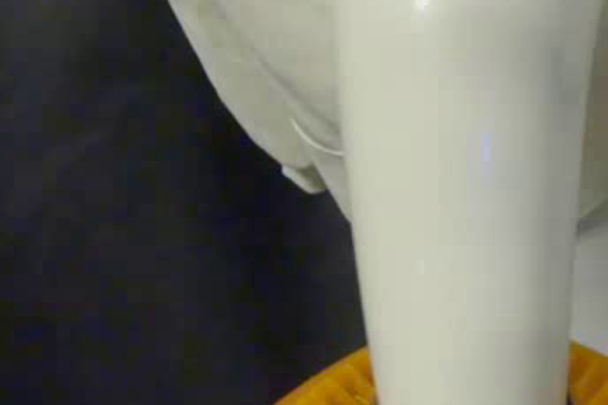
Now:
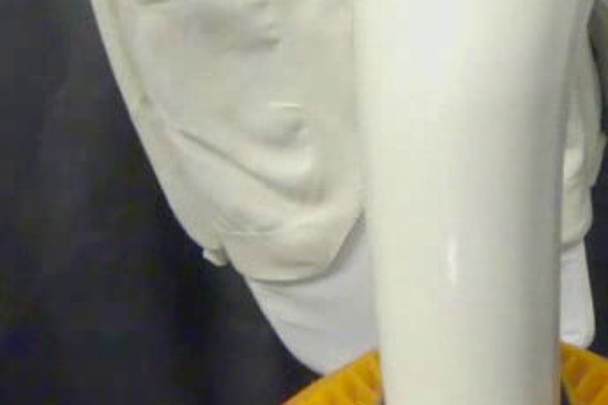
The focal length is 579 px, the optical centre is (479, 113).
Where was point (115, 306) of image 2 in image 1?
[142, 256]
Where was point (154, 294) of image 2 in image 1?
[202, 230]
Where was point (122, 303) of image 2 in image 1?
[152, 250]
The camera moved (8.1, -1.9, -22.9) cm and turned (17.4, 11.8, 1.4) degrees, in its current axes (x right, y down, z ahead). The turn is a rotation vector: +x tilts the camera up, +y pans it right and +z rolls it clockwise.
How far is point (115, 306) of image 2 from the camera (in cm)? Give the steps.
In image 1: (142, 256)
Lens distortion: too large to triangulate
Depth: about 45.2 cm
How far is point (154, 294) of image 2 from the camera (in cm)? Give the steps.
In image 1: (202, 230)
Lens distortion: too large to triangulate
Depth: about 49.2 cm
